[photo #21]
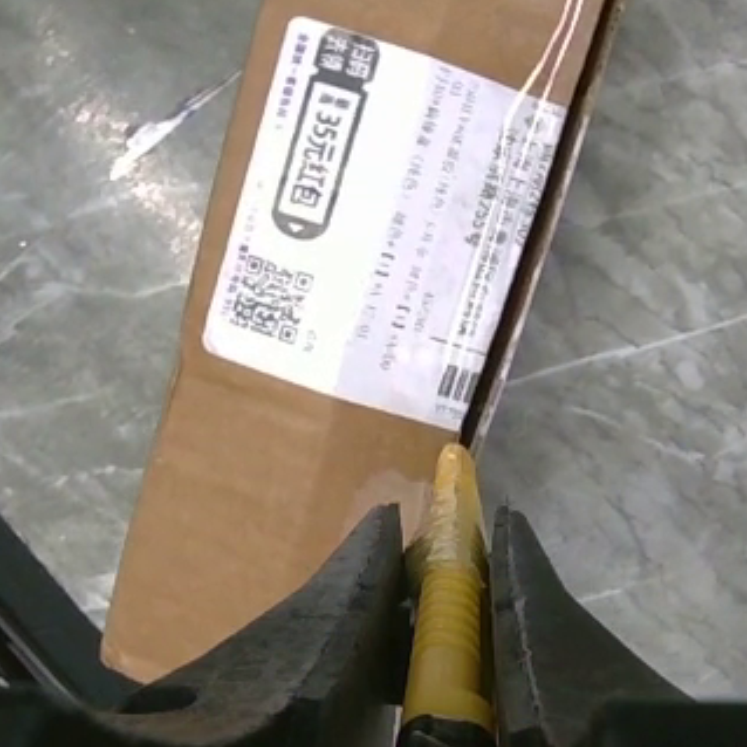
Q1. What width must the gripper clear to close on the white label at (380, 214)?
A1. 6.1 centimeters

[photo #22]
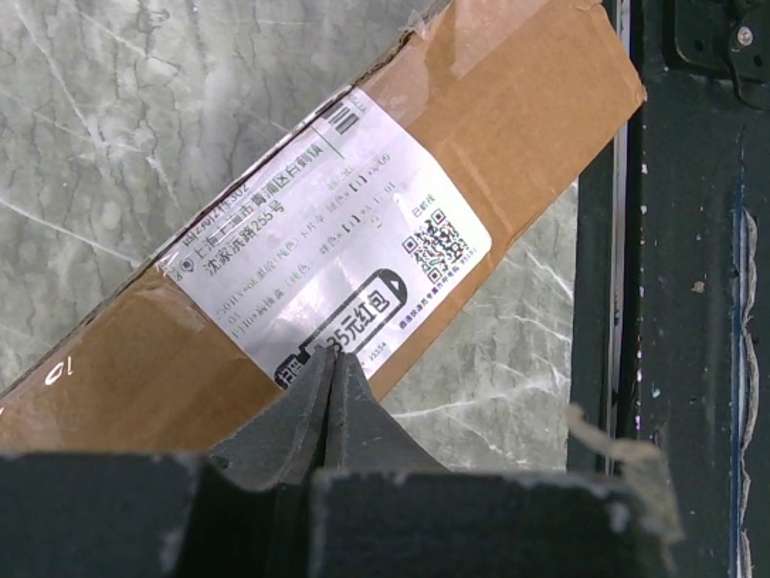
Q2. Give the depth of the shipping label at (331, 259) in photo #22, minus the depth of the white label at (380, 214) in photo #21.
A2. -4.8 centimeters

